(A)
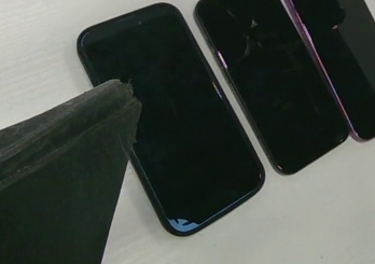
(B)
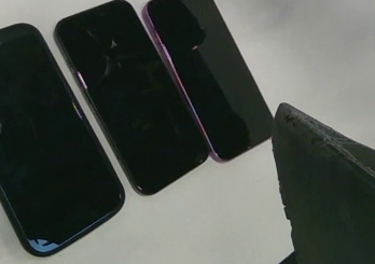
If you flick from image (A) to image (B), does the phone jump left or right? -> left
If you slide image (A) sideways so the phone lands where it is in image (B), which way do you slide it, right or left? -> left
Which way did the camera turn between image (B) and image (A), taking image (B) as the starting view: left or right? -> left
